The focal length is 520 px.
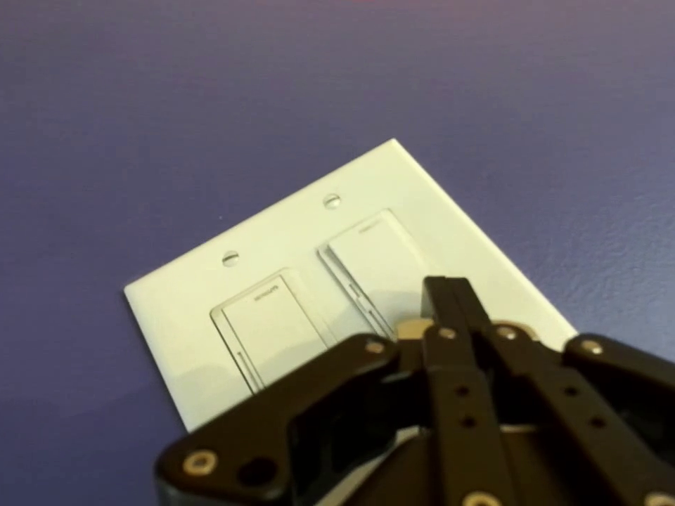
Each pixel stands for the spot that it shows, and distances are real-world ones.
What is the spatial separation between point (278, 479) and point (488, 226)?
139 mm

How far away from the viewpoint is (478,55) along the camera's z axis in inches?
9.28

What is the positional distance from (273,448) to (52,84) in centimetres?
23.0

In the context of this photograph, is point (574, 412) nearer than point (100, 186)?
Yes

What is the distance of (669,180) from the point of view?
0.652 ft

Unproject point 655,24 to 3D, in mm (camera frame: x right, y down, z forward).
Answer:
(148, -107, 236)

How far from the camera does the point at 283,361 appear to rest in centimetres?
18.3

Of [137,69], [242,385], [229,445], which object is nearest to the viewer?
[229,445]

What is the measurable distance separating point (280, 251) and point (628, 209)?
13.5 cm

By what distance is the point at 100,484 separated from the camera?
172 mm

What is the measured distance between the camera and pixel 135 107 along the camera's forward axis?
9.36 inches

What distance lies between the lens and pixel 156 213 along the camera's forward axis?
0.698 ft

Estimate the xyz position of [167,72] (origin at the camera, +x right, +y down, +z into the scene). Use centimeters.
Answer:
(-8.0, -8.5, 24.6)

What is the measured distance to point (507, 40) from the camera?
0.782 feet

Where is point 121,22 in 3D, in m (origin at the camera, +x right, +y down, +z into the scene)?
(-0.108, -0.116, 0.264)

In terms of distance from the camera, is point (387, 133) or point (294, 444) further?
point (387, 133)

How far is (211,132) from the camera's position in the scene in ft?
0.749

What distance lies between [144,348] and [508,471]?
0.493 ft

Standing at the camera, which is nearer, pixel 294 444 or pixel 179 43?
pixel 294 444

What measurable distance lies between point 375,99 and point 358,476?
0.165 m

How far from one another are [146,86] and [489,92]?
156mm

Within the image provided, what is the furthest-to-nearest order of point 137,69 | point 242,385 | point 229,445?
point 137,69
point 242,385
point 229,445

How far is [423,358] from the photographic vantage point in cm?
12.0
